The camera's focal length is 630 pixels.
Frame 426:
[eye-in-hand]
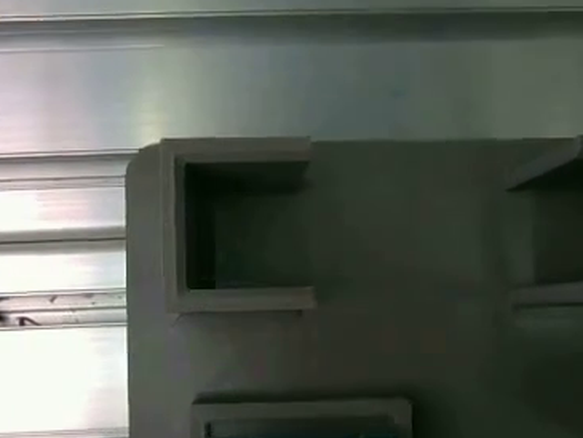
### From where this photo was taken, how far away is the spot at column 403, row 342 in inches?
~7.0 inches.

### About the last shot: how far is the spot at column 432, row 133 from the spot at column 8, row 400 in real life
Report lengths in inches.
~5.7 inches.

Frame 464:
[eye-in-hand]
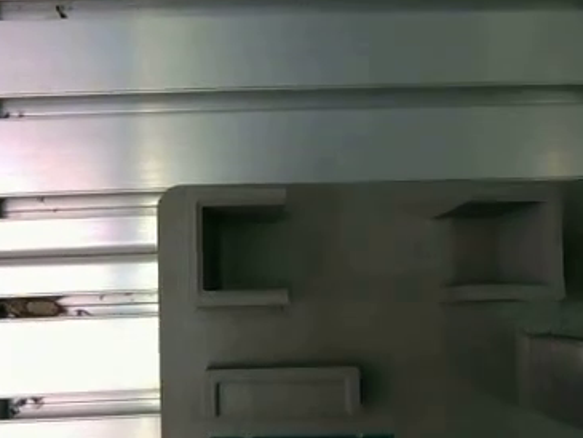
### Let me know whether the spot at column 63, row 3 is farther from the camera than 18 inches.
No.

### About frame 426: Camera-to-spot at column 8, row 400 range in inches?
~6.8 inches.

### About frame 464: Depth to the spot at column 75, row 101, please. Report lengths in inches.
~10.1 inches.

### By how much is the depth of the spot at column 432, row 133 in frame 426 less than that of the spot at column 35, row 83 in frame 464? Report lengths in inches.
2.5 inches.

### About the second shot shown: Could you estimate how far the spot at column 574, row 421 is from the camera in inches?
~8.4 inches.

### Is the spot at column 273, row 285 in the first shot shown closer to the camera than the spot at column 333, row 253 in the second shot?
Yes.

